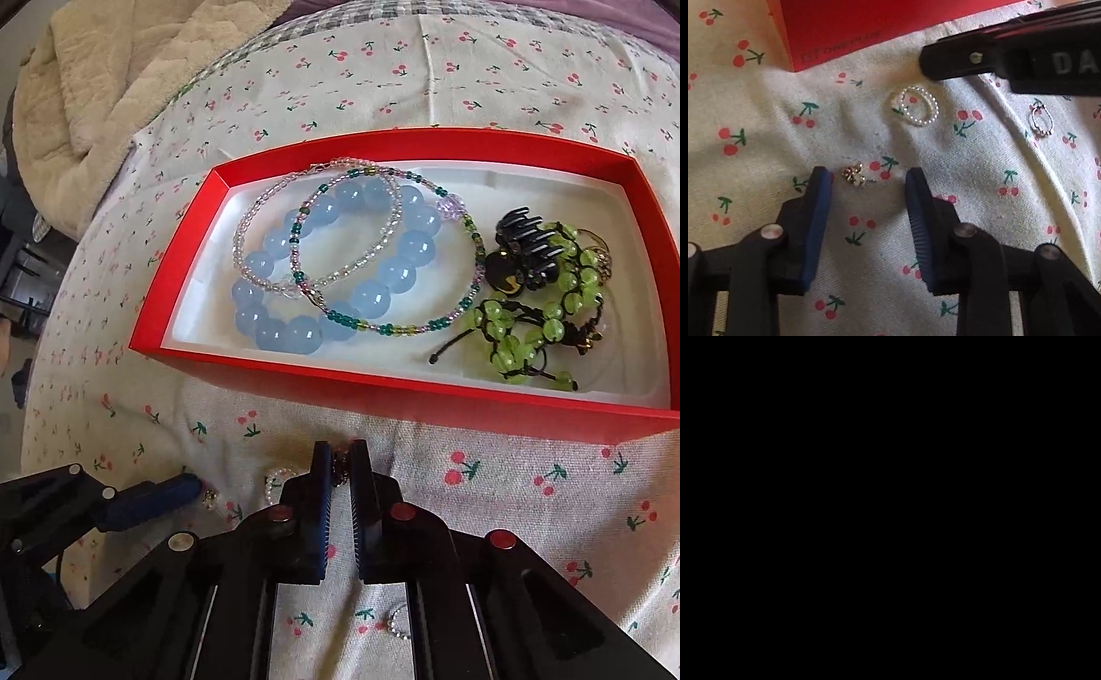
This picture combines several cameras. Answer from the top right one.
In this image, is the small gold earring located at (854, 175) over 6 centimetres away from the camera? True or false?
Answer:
True.
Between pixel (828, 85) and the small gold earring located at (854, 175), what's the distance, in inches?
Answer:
~1.7 inches.
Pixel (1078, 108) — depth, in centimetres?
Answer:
~15.9 centimetres.
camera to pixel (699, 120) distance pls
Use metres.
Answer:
~0.101 metres.
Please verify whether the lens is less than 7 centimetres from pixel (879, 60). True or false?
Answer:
False.
